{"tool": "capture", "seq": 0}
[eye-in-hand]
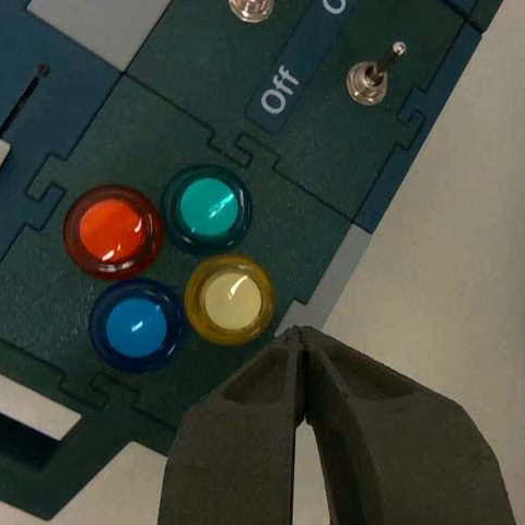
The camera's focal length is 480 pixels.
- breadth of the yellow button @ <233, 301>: 1.3 inches
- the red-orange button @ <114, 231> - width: 1.3 inches
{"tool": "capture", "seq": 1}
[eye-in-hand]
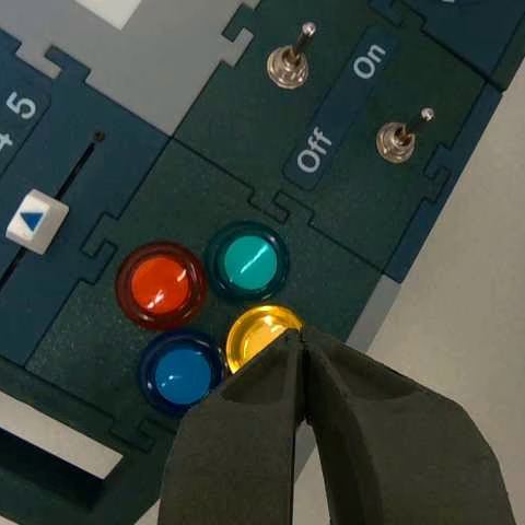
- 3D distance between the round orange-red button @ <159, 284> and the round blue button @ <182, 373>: 1.3 inches
